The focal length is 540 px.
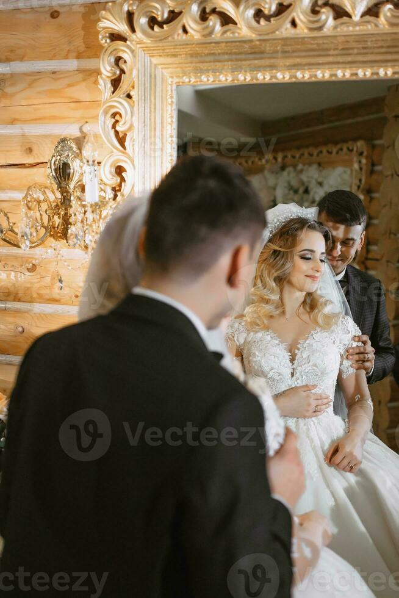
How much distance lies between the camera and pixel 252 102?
5.61ft

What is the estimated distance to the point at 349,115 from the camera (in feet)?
5.27

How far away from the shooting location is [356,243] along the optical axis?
5.17ft

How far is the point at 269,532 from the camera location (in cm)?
73

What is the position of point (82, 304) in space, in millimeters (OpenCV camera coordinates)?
(-216, 11, 991)

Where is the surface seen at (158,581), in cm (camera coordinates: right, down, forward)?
(-6, 39, 73)

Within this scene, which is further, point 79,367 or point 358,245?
point 358,245

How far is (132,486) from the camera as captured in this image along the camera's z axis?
2.38 feet

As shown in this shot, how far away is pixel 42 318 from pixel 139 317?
145 cm

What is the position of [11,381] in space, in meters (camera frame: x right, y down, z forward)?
(-0.75, 0.33, 2.15)

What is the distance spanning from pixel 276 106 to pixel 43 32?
3.13 feet

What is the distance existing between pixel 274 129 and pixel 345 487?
1064 millimetres

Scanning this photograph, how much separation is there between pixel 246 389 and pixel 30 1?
1872 mm

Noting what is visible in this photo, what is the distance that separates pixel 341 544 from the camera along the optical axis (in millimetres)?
1345

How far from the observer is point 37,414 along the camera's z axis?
2.63 feet

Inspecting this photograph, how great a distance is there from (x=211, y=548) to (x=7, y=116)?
6.12ft

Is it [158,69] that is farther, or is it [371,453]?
[158,69]

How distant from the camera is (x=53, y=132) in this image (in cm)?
200

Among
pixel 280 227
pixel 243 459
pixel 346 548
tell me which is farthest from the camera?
pixel 280 227

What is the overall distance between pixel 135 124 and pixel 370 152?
2.56 ft

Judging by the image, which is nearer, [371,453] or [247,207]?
[247,207]

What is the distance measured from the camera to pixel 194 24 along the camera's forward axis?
1.74 m

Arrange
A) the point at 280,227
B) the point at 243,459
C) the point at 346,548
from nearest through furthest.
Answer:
the point at 243,459, the point at 346,548, the point at 280,227
